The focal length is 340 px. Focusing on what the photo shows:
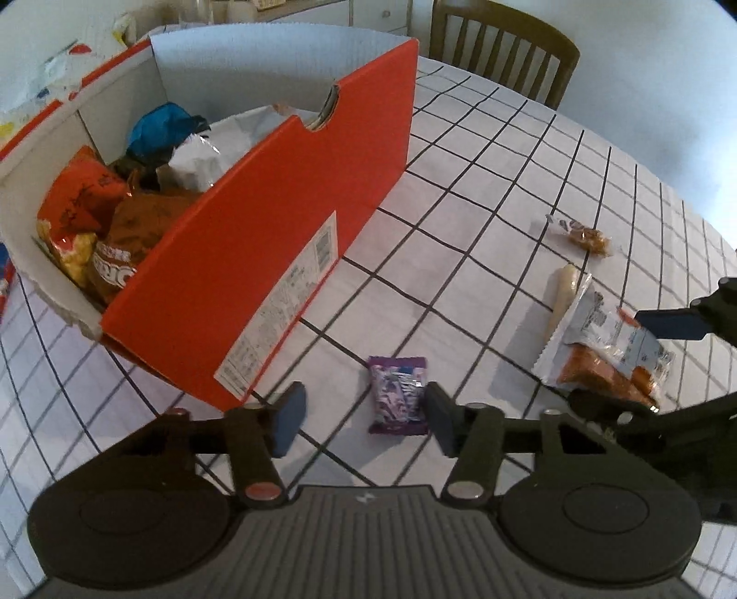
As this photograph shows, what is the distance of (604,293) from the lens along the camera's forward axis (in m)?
0.192

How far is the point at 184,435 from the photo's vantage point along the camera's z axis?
7.5 cm

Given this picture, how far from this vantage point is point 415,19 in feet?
2.443

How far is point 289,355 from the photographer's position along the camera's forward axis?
17.0cm

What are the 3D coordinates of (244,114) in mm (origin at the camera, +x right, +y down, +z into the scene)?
(-77, -124, 188)

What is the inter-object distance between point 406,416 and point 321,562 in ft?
0.356

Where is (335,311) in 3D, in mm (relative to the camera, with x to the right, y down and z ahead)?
(-15, 2, 183)

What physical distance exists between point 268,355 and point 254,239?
6.8 cm

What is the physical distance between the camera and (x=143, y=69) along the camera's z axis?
0.218m

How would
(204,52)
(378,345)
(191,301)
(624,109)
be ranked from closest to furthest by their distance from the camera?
(191,301) → (378,345) → (204,52) → (624,109)

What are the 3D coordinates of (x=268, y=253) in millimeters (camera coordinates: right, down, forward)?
(-35, -20, 122)

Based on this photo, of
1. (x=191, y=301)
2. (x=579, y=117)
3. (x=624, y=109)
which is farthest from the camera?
(x=579, y=117)

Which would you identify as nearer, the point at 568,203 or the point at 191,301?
the point at 191,301

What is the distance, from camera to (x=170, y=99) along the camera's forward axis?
0.875ft

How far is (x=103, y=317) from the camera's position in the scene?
0.064 m

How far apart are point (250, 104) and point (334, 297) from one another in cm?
18.8

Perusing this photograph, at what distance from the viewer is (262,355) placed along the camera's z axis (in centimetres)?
15.4

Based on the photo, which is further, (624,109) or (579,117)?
(579,117)

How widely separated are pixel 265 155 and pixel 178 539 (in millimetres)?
100

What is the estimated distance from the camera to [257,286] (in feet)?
0.408

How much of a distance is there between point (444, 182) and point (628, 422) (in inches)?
7.67

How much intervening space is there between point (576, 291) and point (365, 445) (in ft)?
0.508

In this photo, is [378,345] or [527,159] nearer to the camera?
[378,345]
